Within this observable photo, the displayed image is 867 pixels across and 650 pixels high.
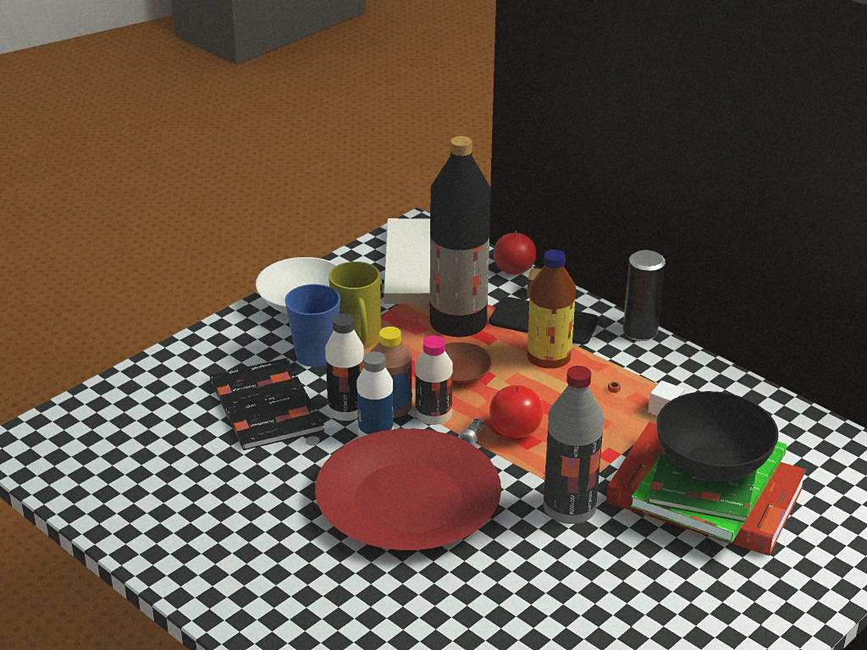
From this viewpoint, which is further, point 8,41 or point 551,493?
point 8,41

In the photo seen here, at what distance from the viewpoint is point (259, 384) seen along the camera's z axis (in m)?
2.27

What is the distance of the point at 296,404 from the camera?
2236 mm

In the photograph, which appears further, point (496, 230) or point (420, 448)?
point (496, 230)

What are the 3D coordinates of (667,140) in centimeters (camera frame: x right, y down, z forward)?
(37.4, -29.4, 252.4)

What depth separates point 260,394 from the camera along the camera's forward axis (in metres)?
2.25

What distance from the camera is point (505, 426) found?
2.16m

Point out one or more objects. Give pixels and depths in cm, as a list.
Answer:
- bottle [459, 244]: 230.0 cm
- plate [408, 489]: 209.8 cm

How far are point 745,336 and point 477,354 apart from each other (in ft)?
1.67

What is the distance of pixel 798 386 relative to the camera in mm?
2545

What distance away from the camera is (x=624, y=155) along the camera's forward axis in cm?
260.3

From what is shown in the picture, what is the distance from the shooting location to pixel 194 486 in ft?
6.91

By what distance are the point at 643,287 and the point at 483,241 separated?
247 mm

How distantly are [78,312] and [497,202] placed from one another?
1.35m

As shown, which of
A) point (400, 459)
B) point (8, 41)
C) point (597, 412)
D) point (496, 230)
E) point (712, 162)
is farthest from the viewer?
point (8, 41)

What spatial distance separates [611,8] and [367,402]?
31.05 inches

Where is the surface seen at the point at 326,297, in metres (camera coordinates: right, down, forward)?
(-0.158, -0.041, 2.330)

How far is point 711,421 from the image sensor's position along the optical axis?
2.10 m
